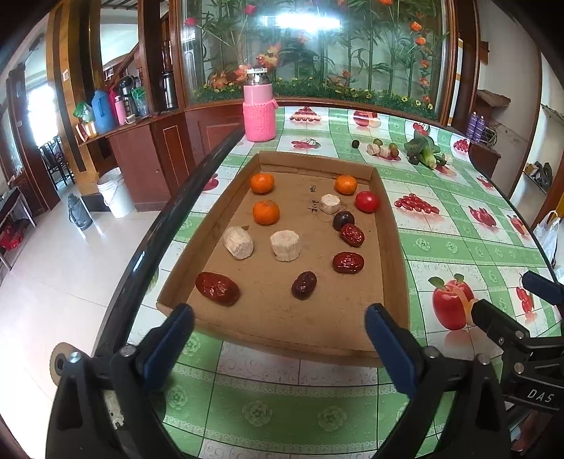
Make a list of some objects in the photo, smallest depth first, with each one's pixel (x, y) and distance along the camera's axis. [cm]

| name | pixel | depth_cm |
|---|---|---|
| dried red date | [219, 288] | 18.2 |
| dried red date | [302, 287] | 19.1 |
| dried red date | [343, 262] | 20.7 |
| white cylindrical food piece | [286, 244] | 21.4 |
| white cylindrical food piece | [236, 240] | 22.0 |
| dried red date | [352, 234] | 23.3 |
| dark purple round fruit | [342, 218] | 24.8 |
| small orange | [266, 212] | 25.4 |
| white cylindrical food piece | [329, 203] | 27.2 |
| red tomato | [366, 201] | 27.5 |
| small orange | [347, 185] | 30.2 |
| small orange | [260, 183] | 30.3 |
| pink bottle | [259, 106] | 41.8 |
| pink bottle | [121, 112] | 100.3 |
| white bucket | [116, 195] | 137.4 |

